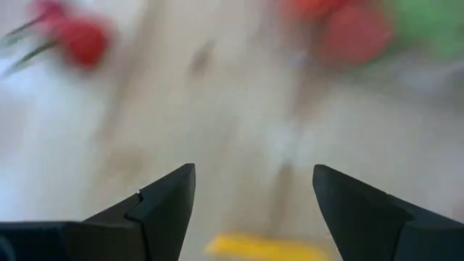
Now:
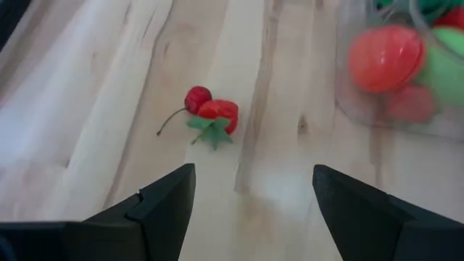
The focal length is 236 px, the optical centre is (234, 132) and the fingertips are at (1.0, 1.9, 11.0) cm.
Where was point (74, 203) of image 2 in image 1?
out of view
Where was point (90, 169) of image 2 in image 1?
out of view
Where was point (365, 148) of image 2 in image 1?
[287, 93]
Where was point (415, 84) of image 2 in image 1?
[361, 1]
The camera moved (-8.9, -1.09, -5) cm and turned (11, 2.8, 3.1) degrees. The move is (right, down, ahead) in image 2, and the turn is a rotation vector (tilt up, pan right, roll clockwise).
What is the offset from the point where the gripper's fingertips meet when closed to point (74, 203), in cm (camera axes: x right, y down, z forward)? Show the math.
Same point in image 1: out of view, so can't triangulate
Depth by eye ~ 17.6 cm
Right of the camera ~ -12.1 cm
Down from the camera ~ 5.3 cm
Offset = (right, down, depth) - fingertips = (-12.1, 5.3, 17.6) - (1.0, 1.9, 11.0) = (-13.1, 3.4, 6.6) cm
If I closed now, would that point be between the fingertips? no
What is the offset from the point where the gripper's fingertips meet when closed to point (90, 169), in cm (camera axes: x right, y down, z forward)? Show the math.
Same point in image 1: out of view, so can't triangulate
Depth by eye ~ 18.4 cm
Right of the camera = (x - centre x) * depth / focal length = (90 - 234) * 18.4 / 236 = -11.2 cm
Down from the camera = (y - centre y) * depth / focal length = (169 - 132) * 18.4 / 236 = 2.9 cm
Offset = (right, down, depth) - fingertips = (-11.2, 2.9, 18.4) - (1.0, 1.9, 11.0) = (-12.2, 1.0, 7.4) cm
If I closed now, would that point be between the fingertips? no
